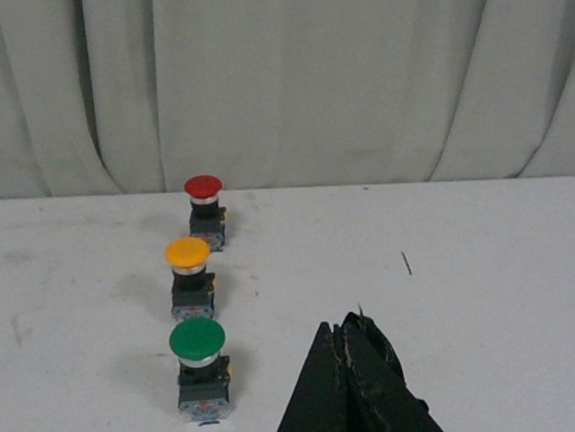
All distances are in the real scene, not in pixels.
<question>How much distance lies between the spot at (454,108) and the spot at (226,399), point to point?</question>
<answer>Roughly 42.5 cm.</answer>
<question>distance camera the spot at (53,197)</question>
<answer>Roughly 68.5 cm.</answer>
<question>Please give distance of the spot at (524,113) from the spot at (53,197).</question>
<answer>Roughly 57.7 cm.</answer>
